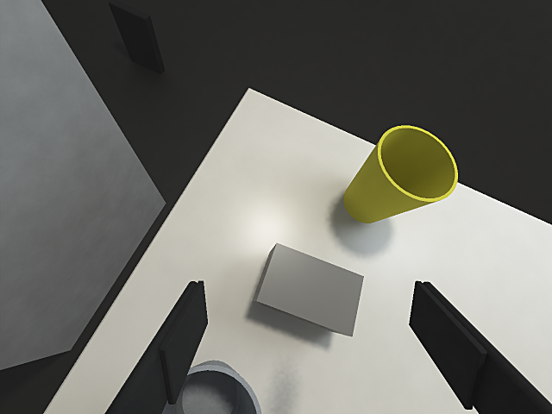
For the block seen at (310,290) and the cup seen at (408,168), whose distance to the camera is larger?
The cup.
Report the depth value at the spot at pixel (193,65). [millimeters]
1455mm.
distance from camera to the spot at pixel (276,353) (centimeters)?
24.6cm.
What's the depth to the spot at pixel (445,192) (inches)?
8.9in.
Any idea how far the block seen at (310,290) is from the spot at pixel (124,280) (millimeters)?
1024mm.
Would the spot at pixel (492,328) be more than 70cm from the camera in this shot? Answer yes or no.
No.
